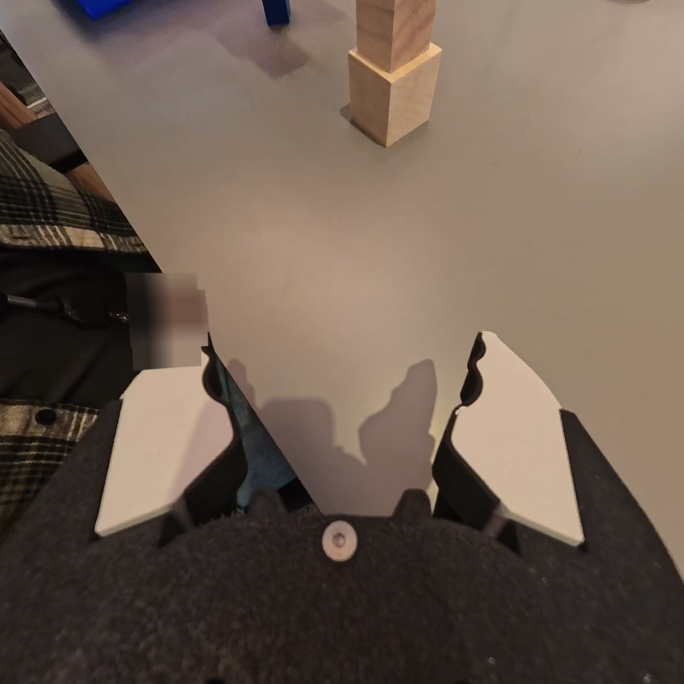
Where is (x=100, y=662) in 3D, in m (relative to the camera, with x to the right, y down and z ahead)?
(-0.031, 0.041, 0.037)

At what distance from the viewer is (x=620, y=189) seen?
22.3cm

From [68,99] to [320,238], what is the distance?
34.0cm

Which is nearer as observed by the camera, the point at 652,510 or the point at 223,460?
the point at 223,460

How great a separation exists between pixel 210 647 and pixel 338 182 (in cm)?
27.6

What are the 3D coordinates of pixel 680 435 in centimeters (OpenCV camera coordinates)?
(19.7, 5.5, 16.7)

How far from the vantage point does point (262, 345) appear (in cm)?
20.6

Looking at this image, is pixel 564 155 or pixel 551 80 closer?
pixel 564 155

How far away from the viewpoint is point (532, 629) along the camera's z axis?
40mm

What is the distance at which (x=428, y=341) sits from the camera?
0.649 feet

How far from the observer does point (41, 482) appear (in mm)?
193

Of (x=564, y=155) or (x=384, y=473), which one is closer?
(x=384, y=473)

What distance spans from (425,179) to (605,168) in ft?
0.462

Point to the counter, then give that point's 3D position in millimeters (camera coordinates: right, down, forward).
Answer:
[370, 240], at (22, -80, 227)

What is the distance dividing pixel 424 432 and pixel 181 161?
0.317m

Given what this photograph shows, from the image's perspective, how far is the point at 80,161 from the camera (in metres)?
0.365

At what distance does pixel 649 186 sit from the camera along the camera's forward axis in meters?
0.221

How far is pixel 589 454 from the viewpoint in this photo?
2.72 inches
